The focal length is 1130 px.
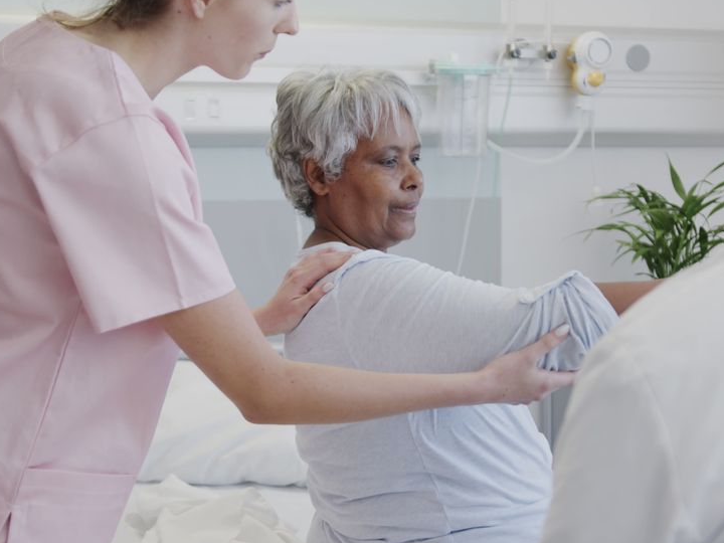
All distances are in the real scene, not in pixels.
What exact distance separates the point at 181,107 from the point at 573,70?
1.03 meters

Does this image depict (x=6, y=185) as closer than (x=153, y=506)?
Yes

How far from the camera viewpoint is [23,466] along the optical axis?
1.09m

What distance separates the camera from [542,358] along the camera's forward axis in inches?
53.8

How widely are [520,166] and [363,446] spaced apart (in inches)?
67.2

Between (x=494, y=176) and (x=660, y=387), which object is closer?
(x=660, y=387)

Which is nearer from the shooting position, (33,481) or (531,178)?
(33,481)

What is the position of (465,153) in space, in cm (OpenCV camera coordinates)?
(27, -30, 291)

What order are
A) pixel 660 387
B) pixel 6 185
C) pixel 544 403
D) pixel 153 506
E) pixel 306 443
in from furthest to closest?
pixel 544 403 > pixel 153 506 > pixel 306 443 > pixel 6 185 > pixel 660 387

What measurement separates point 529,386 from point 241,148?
166cm

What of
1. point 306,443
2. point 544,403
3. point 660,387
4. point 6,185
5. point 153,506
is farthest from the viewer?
point 544,403

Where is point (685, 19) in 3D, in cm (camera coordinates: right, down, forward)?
(92, -72, 320)

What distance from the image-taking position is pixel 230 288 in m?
1.10

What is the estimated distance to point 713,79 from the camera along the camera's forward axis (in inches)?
125

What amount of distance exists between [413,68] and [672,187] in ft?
2.91

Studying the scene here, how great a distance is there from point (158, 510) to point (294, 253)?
0.83 m

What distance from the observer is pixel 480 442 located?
4.92 ft

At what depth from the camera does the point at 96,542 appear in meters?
1.16

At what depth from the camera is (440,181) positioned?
2.93 meters

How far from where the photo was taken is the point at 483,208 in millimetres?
2967

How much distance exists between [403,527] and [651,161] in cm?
200

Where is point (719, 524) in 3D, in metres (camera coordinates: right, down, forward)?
(0.22, 0.15, 0.67)

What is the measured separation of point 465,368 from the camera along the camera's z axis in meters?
1.41
